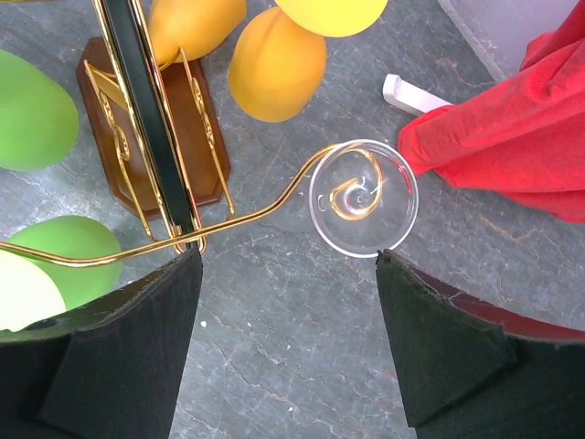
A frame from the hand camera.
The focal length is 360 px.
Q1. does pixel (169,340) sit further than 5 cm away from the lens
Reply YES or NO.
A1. YES

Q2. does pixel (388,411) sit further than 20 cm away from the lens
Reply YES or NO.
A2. YES

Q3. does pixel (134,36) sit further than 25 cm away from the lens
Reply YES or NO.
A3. NO

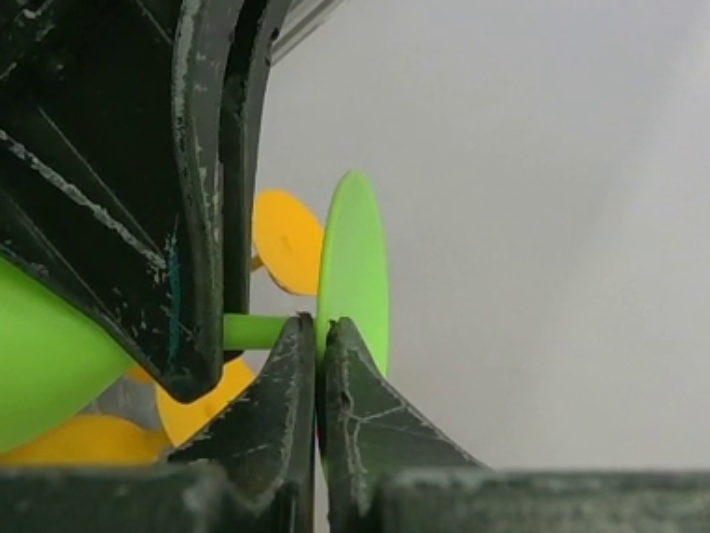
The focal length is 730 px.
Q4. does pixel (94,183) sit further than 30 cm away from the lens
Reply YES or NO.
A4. NO

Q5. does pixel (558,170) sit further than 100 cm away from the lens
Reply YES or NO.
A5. NO

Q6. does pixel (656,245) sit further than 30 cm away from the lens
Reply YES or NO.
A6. YES

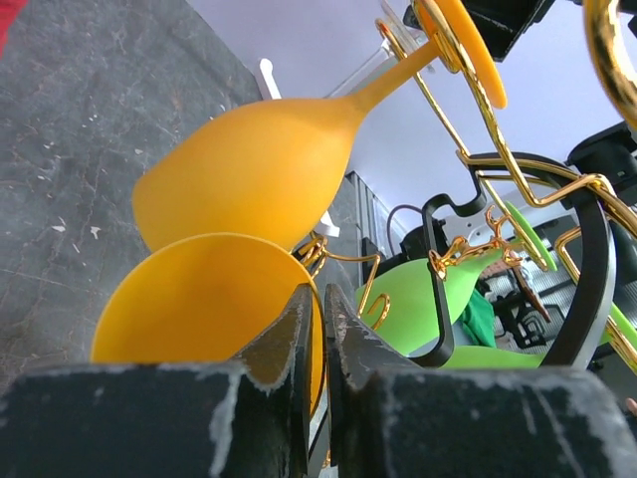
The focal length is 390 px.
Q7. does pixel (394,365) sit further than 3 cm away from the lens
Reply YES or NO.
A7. YES

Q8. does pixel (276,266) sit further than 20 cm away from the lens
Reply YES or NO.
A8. NO

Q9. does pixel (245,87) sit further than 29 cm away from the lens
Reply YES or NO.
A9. YES

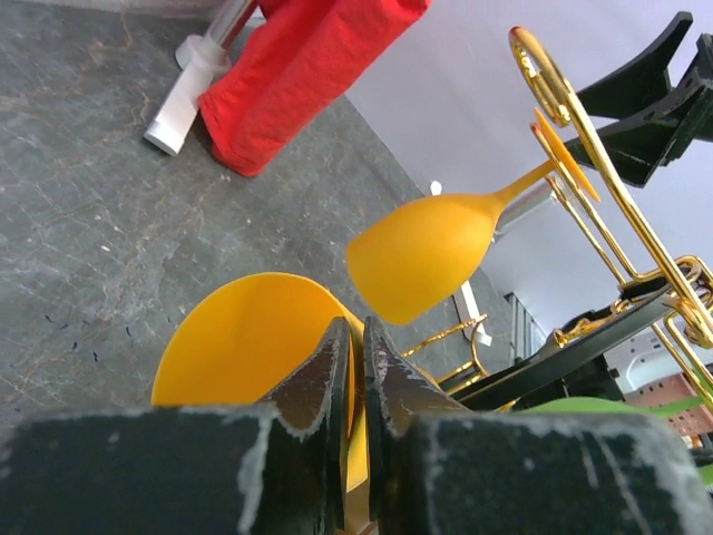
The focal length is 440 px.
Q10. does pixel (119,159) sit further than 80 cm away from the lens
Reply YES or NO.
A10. NO

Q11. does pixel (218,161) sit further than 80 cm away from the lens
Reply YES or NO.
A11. NO

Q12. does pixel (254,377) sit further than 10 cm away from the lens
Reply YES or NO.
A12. YES

